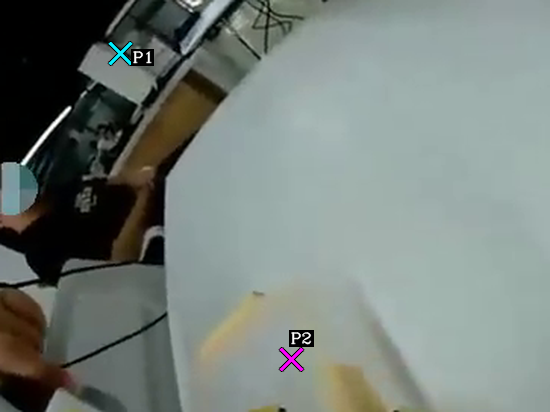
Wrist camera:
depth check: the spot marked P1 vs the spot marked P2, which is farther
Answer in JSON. {"value": "spot marked P1"}
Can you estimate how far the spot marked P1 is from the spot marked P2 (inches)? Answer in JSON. {"value_in": 230.3}
